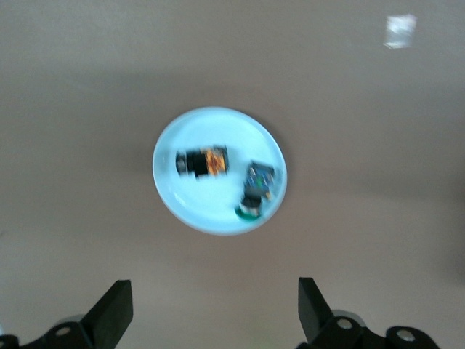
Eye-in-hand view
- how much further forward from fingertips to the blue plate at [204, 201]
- approx. 25.8 centimetres
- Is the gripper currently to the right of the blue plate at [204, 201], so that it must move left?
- yep
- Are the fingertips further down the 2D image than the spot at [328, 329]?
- nope
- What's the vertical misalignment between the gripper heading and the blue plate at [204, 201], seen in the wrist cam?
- up: 0.4 centimetres
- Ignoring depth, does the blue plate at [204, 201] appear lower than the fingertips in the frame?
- nope
